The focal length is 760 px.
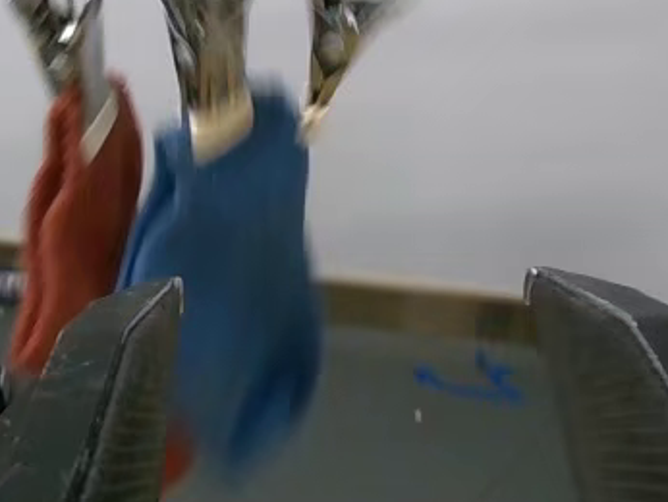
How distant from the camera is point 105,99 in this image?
0.676 ft

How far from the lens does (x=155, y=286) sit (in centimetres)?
9.5

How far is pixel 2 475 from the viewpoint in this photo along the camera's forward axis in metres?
0.06

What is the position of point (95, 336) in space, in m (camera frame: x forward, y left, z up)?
(0.078, 0.025, -0.009)

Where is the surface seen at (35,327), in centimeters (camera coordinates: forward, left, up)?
(21.5, 8.7, -2.2)

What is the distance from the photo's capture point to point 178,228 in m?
0.22

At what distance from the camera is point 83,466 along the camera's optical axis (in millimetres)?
63

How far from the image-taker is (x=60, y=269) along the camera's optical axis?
21.3 centimetres

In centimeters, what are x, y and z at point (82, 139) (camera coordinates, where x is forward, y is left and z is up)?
(20.3, 7.0, 3.1)

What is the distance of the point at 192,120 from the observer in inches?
8.03

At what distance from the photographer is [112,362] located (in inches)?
2.89

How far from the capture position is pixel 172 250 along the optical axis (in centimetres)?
21.7
